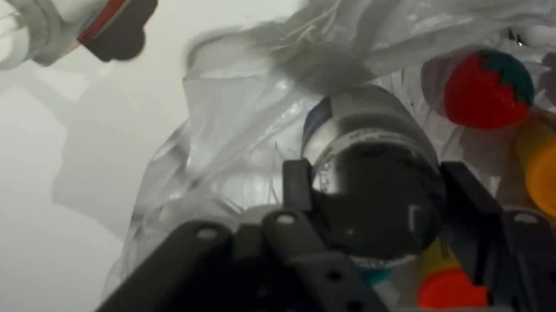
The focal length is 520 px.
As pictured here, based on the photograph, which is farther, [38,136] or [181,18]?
[38,136]

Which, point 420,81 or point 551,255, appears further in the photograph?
point 420,81

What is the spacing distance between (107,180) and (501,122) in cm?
26.3

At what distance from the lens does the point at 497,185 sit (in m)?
0.337

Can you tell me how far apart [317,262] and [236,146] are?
137 millimetres

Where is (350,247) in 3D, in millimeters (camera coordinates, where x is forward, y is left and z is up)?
(157, -22, -27)

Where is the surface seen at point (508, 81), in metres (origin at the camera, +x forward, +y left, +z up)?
(0.273, -0.122, 0.040)

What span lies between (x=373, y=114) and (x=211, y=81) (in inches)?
3.49

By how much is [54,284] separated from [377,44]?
1.121 ft

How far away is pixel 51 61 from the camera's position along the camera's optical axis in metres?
0.256

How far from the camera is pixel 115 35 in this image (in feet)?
1.054

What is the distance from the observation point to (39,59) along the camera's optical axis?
0.249 metres

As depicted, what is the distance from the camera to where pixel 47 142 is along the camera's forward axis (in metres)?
0.364

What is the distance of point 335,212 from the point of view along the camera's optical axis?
0.514 feet

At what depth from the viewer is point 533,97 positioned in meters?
0.311

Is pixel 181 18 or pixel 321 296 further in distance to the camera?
pixel 181 18

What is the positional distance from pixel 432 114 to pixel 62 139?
249 mm

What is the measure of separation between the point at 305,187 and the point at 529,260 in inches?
2.40

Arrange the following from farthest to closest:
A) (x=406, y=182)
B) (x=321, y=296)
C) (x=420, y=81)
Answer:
1. (x=420, y=81)
2. (x=406, y=182)
3. (x=321, y=296)

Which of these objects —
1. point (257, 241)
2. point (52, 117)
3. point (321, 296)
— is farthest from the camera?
point (52, 117)

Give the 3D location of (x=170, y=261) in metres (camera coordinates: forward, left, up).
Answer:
(0.109, 0.022, -0.022)

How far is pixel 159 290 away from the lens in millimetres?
100

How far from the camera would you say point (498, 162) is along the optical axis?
1.086ft
